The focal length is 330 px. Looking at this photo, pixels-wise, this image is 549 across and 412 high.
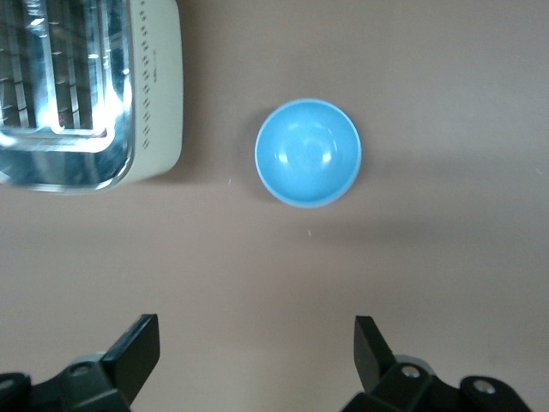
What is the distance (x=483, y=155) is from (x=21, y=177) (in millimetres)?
563

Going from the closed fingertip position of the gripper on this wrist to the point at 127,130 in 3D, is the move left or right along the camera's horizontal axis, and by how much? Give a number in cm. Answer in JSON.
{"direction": "left", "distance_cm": 12.7}

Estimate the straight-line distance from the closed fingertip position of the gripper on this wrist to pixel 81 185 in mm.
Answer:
246

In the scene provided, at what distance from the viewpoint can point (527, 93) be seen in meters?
0.46

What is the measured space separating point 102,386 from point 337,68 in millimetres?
454

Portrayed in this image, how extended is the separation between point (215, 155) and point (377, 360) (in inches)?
16.01

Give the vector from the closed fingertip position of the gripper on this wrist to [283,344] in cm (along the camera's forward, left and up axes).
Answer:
(37.5, -2.1, -15.7)

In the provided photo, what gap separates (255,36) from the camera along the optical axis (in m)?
0.45

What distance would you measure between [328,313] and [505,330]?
0.942 feet

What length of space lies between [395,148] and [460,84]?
120 millimetres

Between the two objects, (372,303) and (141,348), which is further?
(372,303)

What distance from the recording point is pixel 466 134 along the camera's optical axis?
0.47 m

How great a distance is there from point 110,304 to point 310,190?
1.208 feet

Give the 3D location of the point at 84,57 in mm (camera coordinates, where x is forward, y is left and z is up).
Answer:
(323, 189, 149)

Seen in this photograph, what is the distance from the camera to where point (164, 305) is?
52.8 cm

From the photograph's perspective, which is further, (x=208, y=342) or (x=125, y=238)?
(x=208, y=342)

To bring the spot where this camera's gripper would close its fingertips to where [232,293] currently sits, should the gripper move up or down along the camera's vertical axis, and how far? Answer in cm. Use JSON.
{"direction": "down", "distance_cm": 7.0}

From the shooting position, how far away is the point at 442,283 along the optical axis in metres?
0.51

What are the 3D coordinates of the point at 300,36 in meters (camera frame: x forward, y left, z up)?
(0.445, -0.032, 0.233)

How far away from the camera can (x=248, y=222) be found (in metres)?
0.50

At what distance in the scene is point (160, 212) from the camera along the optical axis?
497 mm

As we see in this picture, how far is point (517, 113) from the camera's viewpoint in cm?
46.1

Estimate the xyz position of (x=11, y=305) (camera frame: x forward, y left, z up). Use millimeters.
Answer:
(532, 429, -154)

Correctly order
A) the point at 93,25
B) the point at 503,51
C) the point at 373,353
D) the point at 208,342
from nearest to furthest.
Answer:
the point at 373,353, the point at 93,25, the point at 503,51, the point at 208,342

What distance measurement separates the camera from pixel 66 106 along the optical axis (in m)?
0.32

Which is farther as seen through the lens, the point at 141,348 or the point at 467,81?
the point at 467,81

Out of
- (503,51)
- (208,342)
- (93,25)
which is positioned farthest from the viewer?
(208,342)
